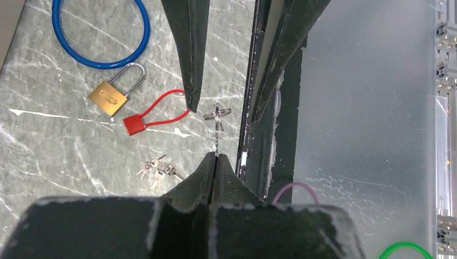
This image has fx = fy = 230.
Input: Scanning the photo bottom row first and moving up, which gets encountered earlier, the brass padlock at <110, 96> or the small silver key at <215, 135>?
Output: the small silver key
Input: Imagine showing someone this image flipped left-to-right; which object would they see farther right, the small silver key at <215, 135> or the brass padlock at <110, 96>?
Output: the brass padlock
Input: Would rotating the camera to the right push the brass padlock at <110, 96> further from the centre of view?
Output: yes
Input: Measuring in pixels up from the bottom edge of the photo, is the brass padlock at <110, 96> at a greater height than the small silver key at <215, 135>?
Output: yes
